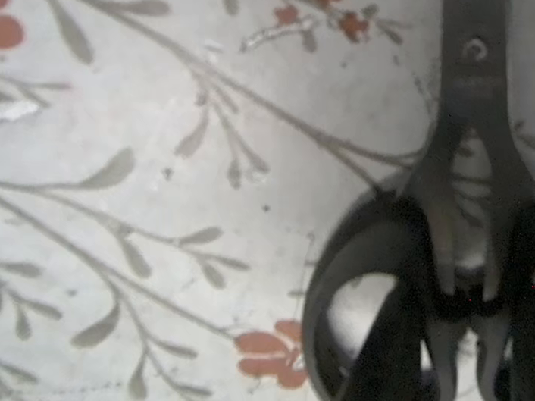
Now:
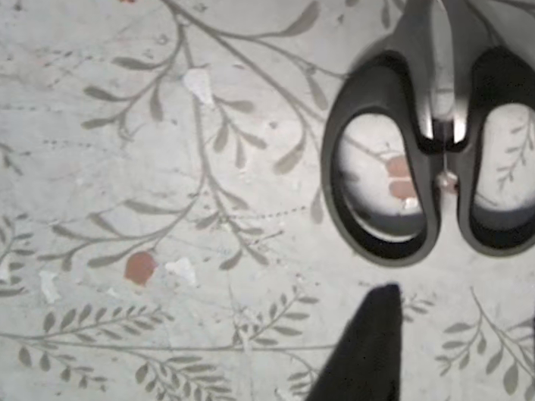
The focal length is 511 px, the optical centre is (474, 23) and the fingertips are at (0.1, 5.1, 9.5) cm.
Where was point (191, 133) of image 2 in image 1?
out of view
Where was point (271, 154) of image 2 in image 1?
[69, 324]
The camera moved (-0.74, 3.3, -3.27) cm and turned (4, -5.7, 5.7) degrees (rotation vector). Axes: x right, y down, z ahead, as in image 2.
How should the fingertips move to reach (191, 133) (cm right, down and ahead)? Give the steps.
Same point in image 1: out of view, so can't triangulate
Depth by eye ~ 12.4 cm
Right of the camera ~ -6.9 cm
Down from the camera ~ 2.5 cm
From the fingertips = (right, down, depth) - fingertips = (-6.9, 2.5, 12.4) - (0.1, 5.1, 9.5) = (-7.0, -2.6, 2.9) cm
Between the fingers? no
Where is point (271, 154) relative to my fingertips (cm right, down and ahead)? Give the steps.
Same point in image 1: (69, 324)
Lens distortion: small
Without the rotation = (69, 324) rotated by (-4, 5.7, -5.7) degrees = (162, 387)
Shift in y = 387 - 154 = 233 px
Pixels from centre = 387 - 23 = 364 px
Depth = (focal length * move down - pixels from centre * move ahead) / shift = (511 * 3.3 - 364 * (-3.27)) / 233 = (1686.3 - (-1190.28)) / 233 = 2876.58 / 233 = 12.3 cm
Right of the camera ~ -4.9 cm
Down from the camera ~ 3.0 cm
From the fingertips = (right, down, depth) - fingertips = (-4.9, 3.0, 12.3) - (0.1, 5.1, 9.5) = (-5.0, -2.1, 2.8) cm
Between the fingers? no
